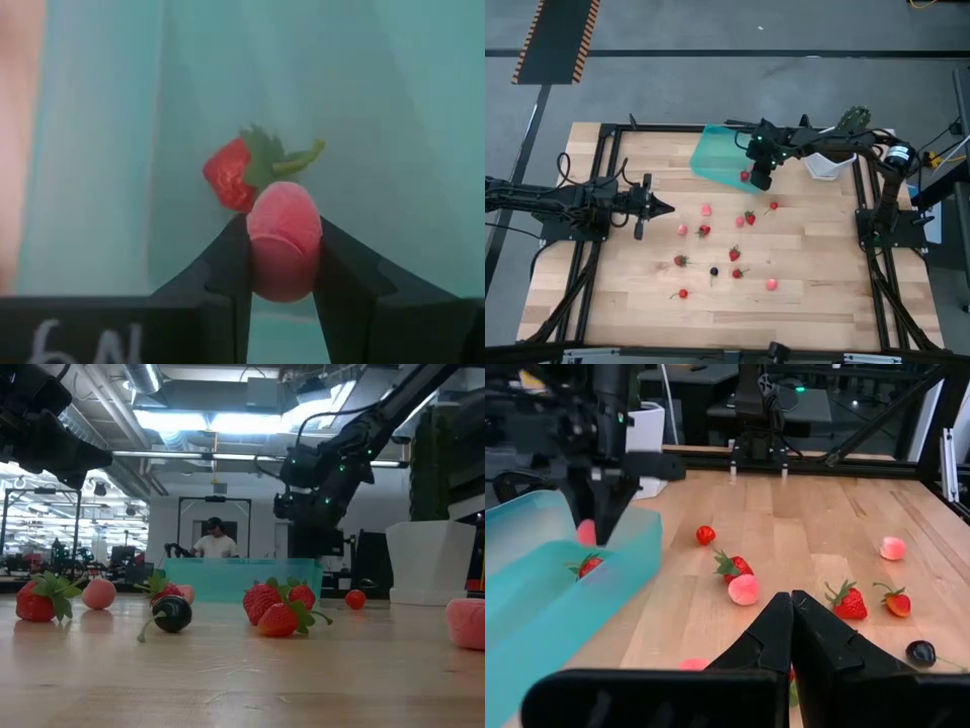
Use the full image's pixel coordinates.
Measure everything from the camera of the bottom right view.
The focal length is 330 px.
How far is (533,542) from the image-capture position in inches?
17.32

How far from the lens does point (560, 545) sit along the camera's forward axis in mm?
452

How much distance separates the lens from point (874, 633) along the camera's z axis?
313 millimetres

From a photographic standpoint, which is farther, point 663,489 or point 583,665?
point 663,489

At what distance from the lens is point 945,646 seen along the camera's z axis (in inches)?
11.65

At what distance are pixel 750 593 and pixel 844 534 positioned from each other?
21.6 cm

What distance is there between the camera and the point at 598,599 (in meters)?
0.31

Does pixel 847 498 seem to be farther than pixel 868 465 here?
No

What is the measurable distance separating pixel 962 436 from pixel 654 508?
3.50 m

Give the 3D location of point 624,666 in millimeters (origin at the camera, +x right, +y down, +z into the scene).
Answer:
(-88, 103, 288)

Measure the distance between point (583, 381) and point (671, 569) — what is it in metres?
0.21

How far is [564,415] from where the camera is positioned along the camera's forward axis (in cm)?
30.0

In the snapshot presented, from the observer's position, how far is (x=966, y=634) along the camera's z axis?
30.9cm

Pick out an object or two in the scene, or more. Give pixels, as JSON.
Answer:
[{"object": "translucent wall", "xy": [586, 566]}]

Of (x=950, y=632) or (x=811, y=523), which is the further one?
(x=811, y=523)

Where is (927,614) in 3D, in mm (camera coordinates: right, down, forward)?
(217, 74, 334)

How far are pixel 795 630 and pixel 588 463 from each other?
301mm

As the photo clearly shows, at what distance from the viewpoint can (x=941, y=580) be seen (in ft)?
1.26
